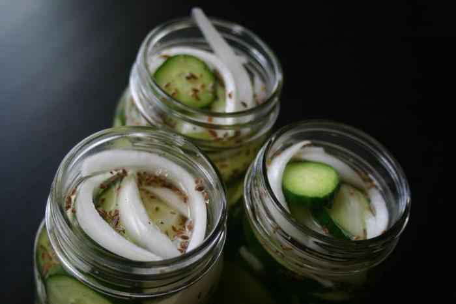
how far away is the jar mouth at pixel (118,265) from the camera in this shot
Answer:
Somewhere near 38.1 cm.
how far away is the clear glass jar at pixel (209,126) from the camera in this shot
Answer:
Somewhere near 47.3 cm.
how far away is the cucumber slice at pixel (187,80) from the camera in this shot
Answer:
Somewhere near 49.7 cm.
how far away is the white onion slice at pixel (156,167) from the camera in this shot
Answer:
Somewhere near 43.8 cm.
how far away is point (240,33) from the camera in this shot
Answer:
Somewhere near 54.9 cm.
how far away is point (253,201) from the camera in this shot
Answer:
Somewhere near 44.6 cm.
